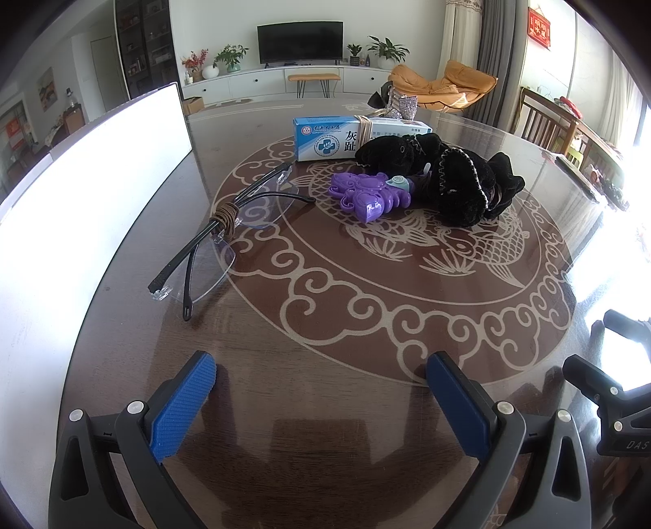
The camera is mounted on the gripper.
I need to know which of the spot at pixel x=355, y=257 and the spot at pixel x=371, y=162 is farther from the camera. My answer is the spot at pixel x=371, y=162.
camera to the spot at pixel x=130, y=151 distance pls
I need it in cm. It's about 15.9 centimetres away.
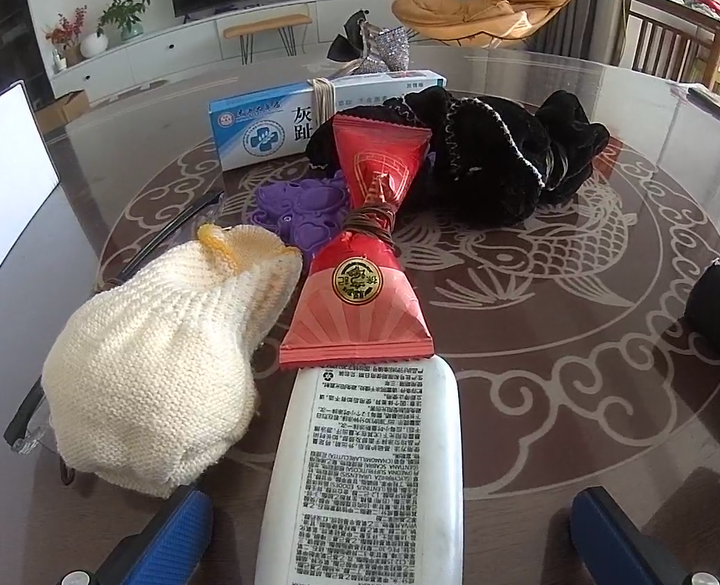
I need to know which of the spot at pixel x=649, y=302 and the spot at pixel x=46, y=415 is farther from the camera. My answer is the spot at pixel x=649, y=302.
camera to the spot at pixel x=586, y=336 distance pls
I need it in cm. It's about 14.2 centimetres away.
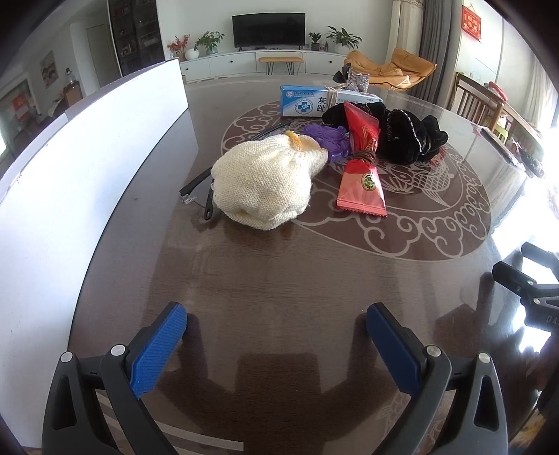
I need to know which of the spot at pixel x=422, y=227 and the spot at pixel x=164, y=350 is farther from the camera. My answer is the spot at pixel x=422, y=227.
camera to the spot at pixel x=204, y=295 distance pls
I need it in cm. It's about 12.0 centimetres away.
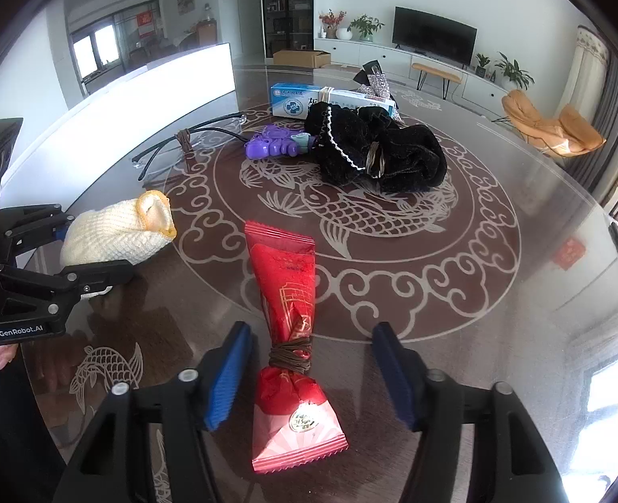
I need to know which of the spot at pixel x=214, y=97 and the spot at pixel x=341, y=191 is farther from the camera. My answer is the spot at pixel x=214, y=97.
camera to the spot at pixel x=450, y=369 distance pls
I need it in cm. It's about 10.6 centimetres away.
